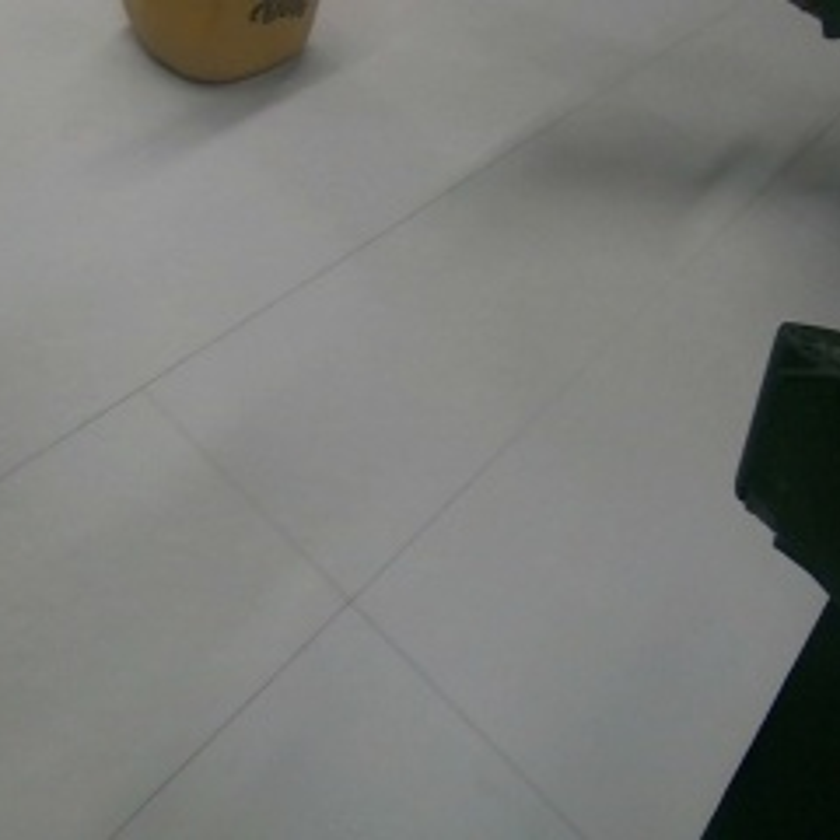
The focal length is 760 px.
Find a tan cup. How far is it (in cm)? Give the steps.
Pixel: (218, 40)
Edges: (141, 40), (306, 40)
Size in the image = 306 - 141 = 165 px
Physical size ≈ 7.1 cm
Depth = focal length * physical size / size in the image = 760 * 7.1 / 165 = 32.7 cm
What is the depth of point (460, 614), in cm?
22.0
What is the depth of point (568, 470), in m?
0.255
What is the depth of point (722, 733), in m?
0.216
